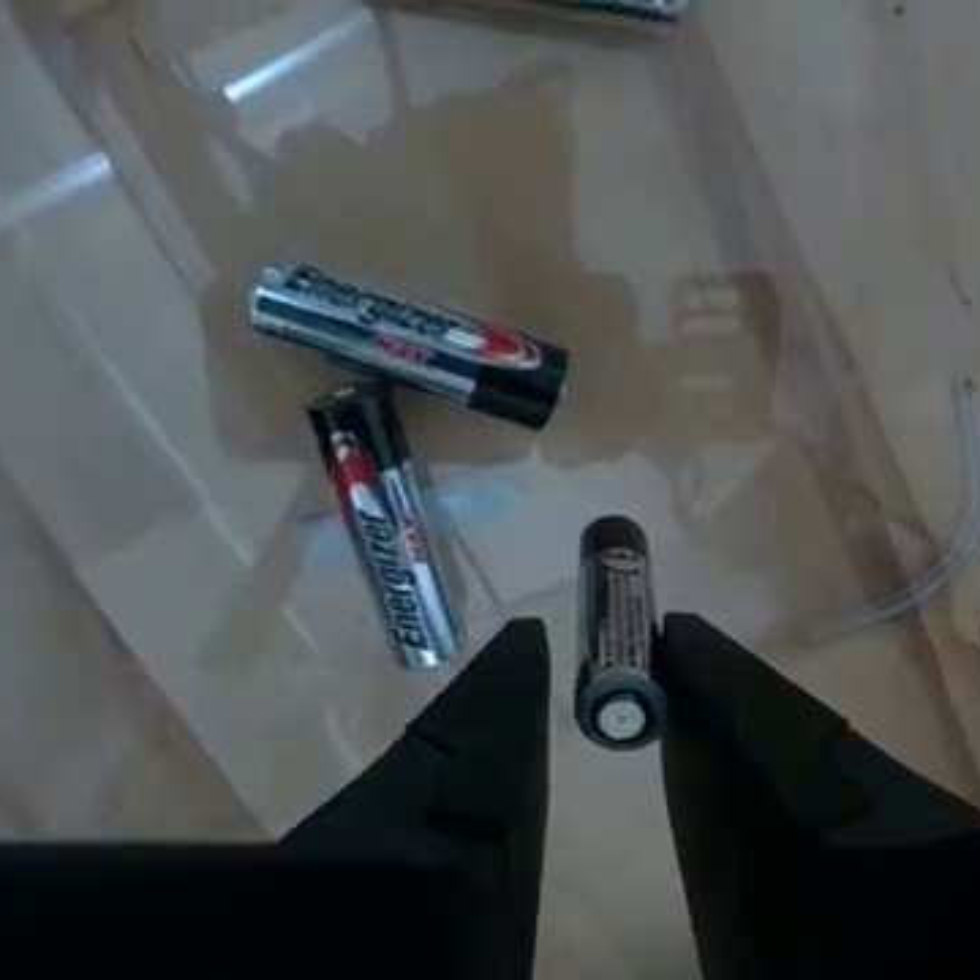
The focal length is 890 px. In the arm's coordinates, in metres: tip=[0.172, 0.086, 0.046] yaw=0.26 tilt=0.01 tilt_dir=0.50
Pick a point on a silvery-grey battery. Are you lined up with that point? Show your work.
Silvery-grey battery: pixel (622, 706)
Going straight down, the gripper lands at: (560, 498)
Gap right in the picture ≈ 0.001 m
Gap up in the picture ≈ 0.004 m
Picture right, in the arm's axes = (cos(yaw), sin(yaw)) = (cos(0.26), sin(0.26)) = (0.966, 0.257)
Picture up, in the arm's axes = (-sin(yaw), cos(yaw)) = (-0.257, 0.966)
Move = gap right × picture right + gap up × picture up = 0.001 × (0.966, 0.257) + 0.004 × (-0.257, 0.966) = (0.000, 0.004) m
Target = tip + move = (0.172, 0.086) + (0.000, 0.004) = (0.172, 0.090) m
Length of the move = √(0.000² + 0.004²) = 0.004 m
Lined up (within 0.02 m)? 0.004 < 0.02, so yes
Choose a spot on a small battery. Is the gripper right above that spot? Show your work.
Small battery: pixel (404, 341)
Going straight down, the gripper lands at: (560, 498)
Gap right in the picture ≈ -0.025 m
Gap up in the picture ≈ 0.030 m
Picture right, in the arm's axes = (cos(yaw), sin(yaw)) = (cos(0.26), sin(0.26)) = (0.966, 0.257)
Picture up, in the arm's axes = (-sin(yaw), cos(yaw)) = (-0.257, 0.966)
Move = gap right × picture right + gap up × picture up = -0.025 × (0.966, 0.257) + 0.030 × (-0.257, 0.966) = (-0.032, 0.023) m
Target = tip + move = (0.172, 0.086) + (-0.032, 0.023) = (0.140, 0.109) m
Length of the move = √((-0.032)² + 0.023²) = 0.039 m
Lined up (within 0.02 m)? 0.039 ≥ 0.02, so no
